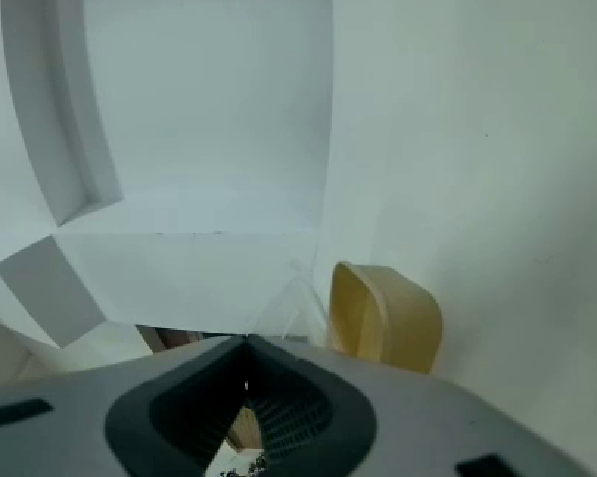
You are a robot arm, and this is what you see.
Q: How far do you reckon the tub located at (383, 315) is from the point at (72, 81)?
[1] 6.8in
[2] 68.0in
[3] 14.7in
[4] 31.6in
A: 4
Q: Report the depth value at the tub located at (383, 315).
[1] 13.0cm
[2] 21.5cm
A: 1
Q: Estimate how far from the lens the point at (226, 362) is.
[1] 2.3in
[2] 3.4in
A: 2
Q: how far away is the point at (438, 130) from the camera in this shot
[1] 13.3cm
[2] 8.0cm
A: 1
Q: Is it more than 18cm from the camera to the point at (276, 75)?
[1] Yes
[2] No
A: 1
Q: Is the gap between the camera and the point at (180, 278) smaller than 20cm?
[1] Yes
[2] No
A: 2
